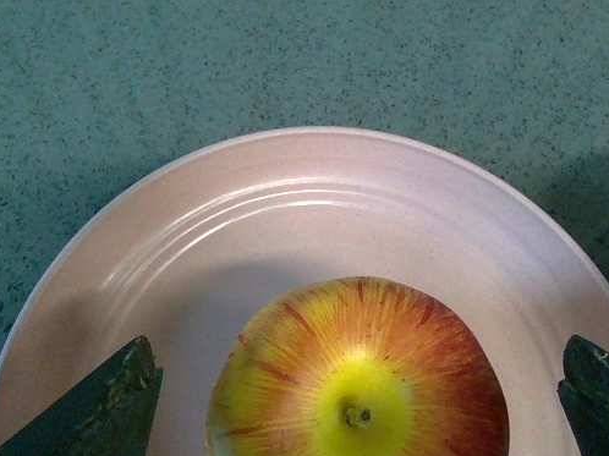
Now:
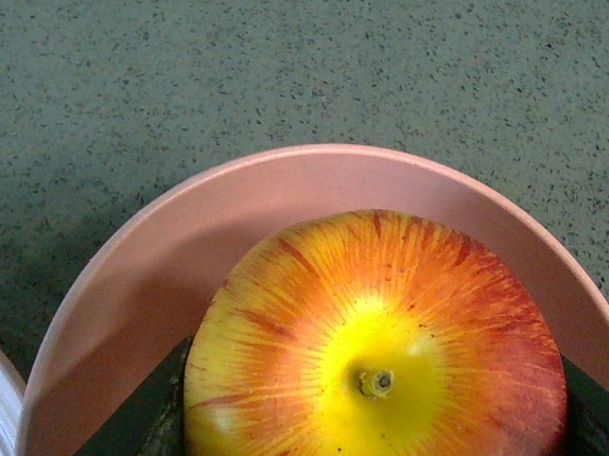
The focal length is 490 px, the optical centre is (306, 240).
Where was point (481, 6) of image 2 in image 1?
out of view
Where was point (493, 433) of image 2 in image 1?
moved
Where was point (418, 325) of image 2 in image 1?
moved
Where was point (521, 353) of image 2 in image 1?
moved
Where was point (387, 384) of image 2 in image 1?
moved
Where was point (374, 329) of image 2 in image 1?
moved
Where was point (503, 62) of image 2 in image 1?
out of view
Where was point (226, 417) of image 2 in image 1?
moved
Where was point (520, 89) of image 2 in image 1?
out of view
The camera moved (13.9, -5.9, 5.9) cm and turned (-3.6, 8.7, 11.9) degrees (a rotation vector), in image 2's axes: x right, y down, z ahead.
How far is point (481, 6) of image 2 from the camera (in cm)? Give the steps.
Match in image 1: out of view, so can't triangulate
Estimated depth ≈ 24.8 cm
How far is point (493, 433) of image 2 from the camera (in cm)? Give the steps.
Match in image 1: it moved, so can't triangulate
Estimated depth ≈ 7.1 cm
